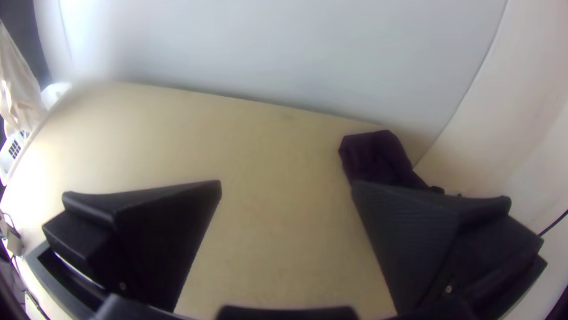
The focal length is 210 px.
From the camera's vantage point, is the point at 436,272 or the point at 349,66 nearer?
the point at 436,272

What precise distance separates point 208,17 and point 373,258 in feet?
2.294

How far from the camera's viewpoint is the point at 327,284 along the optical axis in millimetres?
305

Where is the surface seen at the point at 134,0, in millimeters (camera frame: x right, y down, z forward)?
(-500, -492, 409)

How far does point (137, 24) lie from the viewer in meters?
0.480

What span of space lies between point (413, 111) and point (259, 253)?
2.154 feet

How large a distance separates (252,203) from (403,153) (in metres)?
0.347

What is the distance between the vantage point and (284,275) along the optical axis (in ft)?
1.019

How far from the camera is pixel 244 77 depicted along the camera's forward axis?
61.8 centimetres

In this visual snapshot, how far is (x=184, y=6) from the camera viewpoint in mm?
442

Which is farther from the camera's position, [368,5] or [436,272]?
[368,5]

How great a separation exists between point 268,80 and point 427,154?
2.405 ft

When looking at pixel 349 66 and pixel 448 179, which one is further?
pixel 448 179

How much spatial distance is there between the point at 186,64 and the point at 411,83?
73.4 cm

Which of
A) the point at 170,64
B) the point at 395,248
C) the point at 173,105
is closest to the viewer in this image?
the point at 395,248

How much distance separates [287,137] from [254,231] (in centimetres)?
23.2

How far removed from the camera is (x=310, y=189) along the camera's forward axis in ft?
1.365

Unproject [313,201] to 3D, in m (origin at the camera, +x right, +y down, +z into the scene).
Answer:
(0.055, 0.081, 0.400)

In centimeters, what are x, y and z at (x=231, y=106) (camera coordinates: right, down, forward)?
(-13.7, -13.6, 53.4)

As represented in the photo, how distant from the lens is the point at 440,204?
0.165 ft

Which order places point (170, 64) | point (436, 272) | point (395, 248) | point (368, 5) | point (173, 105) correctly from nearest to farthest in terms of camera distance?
point (436, 272), point (395, 248), point (368, 5), point (173, 105), point (170, 64)

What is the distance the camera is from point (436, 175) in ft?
2.377

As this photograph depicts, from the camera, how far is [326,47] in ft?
1.674
